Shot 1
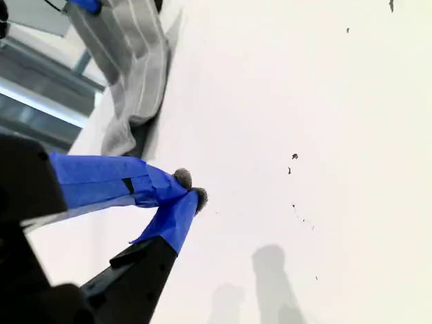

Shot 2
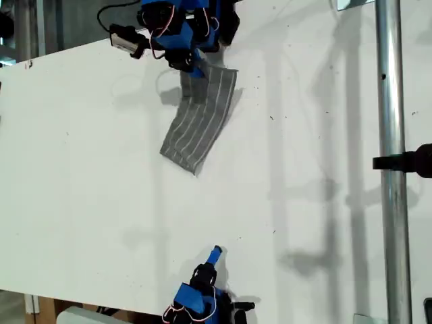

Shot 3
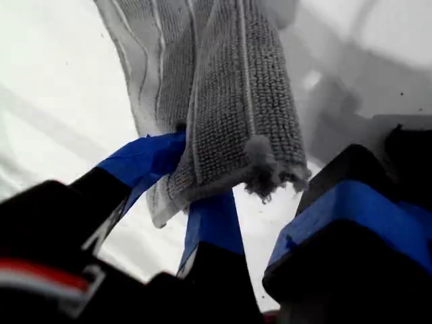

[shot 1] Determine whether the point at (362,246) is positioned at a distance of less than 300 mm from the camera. yes
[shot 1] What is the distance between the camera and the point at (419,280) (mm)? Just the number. 110
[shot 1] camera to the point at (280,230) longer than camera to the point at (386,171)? yes
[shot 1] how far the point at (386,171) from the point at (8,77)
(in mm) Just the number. 3283
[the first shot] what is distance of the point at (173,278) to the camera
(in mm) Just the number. 223
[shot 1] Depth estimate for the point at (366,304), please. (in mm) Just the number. 121
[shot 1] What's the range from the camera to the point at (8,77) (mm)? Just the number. 2729
